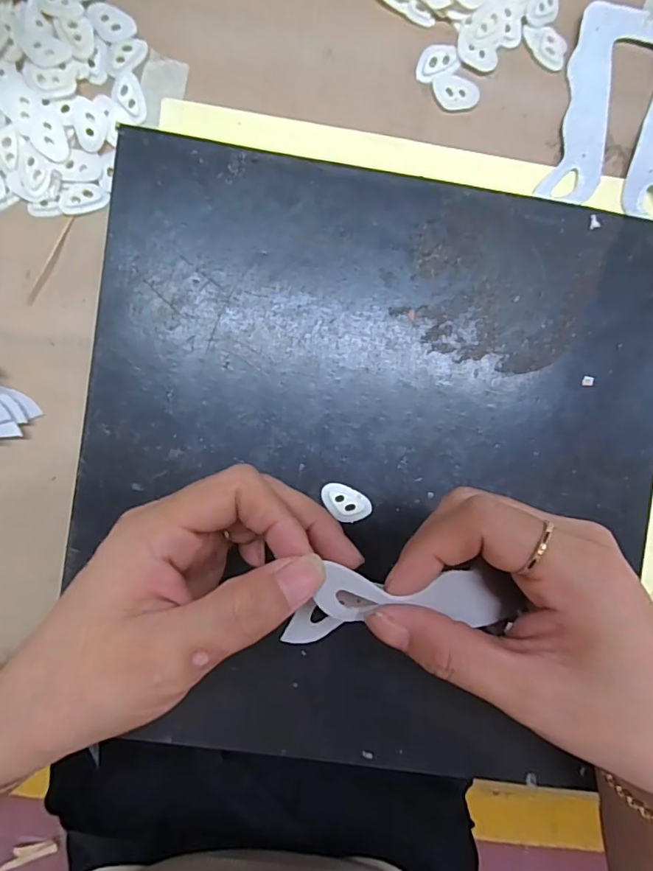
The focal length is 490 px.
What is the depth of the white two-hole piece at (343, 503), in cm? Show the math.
Edge pixels: (321, 488), (367, 517)
Real size ≈ 2.8 cm
Size in the image = √((367 - 321)² + (517 - 488)²) = 54 px
Distance from the camera = focal length × real size / size in the image = 490 × 2.8 / 54 = 25.4 cm
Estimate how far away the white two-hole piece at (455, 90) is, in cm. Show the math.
Edge pixels: (432, 91), (479, 91)
Real size ≈ 2.6 cm
Size in the image = 479 - 432 = 47 px
Distance from the camera = focal length × real size / size in the image = 490 × 2.6 / 47 = 27.1 cm
